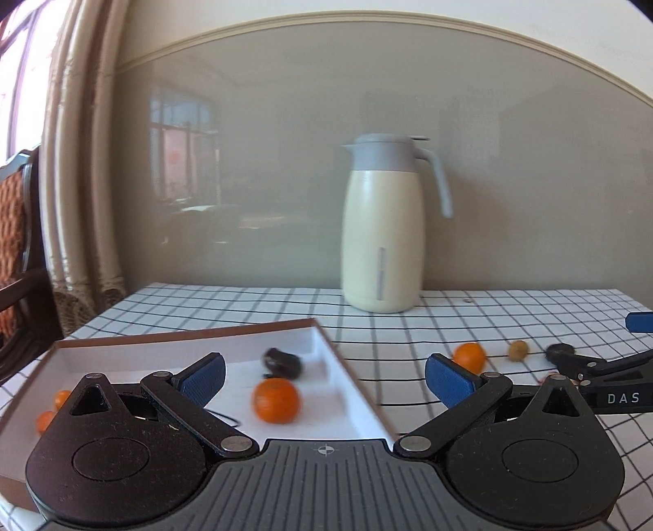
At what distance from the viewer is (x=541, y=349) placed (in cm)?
34.3

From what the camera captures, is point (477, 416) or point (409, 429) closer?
point (477, 416)

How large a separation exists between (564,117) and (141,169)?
0.974m

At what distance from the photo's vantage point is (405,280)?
0.462 meters

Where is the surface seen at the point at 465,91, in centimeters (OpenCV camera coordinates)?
(27.5, -37.8, 47.3)

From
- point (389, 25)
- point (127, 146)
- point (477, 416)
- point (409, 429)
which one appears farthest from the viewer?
point (127, 146)

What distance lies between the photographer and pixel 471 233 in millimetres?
556

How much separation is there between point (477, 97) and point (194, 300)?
68.1 centimetres

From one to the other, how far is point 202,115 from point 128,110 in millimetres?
227

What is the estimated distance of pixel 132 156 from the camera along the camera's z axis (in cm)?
56.8

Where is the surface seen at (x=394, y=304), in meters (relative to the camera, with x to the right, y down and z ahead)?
(0.106, 0.034, 0.468)

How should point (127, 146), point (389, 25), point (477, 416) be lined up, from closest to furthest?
point (477, 416), point (389, 25), point (127, 146)

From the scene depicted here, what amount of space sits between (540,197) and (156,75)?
90.5cm

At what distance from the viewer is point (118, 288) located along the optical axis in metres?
0.599

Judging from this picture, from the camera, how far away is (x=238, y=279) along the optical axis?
24.69 inches

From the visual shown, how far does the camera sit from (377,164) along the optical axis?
0.422 metres

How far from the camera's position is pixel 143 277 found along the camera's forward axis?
2.128ft

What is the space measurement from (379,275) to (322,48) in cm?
46.2

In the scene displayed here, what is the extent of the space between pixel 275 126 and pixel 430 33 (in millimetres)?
383

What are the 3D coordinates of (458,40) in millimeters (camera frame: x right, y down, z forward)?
(273, -498, 436)

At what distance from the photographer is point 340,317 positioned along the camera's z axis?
0.471m

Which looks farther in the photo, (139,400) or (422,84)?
(422,84)
